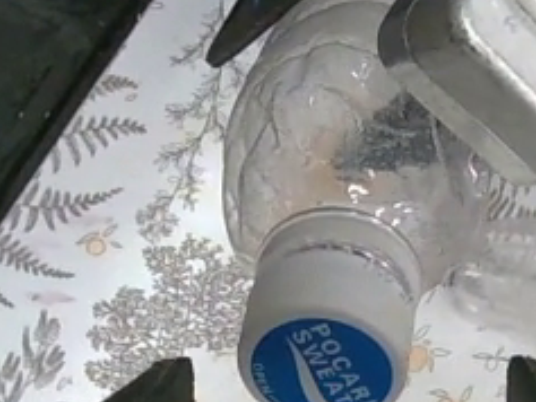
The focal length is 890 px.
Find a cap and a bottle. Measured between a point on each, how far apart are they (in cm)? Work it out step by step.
Cap: pixel (326, 333), depth ≈ 14.6 cm
Bottle: pixel (351, 197), depth ≈ 16.4 cm
Difference in the image plane ≈ 2.4 cm
Depth difference = 16.4 - 14.6 = 1.8 cm
Straight-line distance = √(difference in the image plane² + depth difference²) = √(2.4² + 1.8²) = 3.0 cm
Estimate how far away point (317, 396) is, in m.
0.16
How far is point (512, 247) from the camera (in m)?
0.46
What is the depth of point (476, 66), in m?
0.13
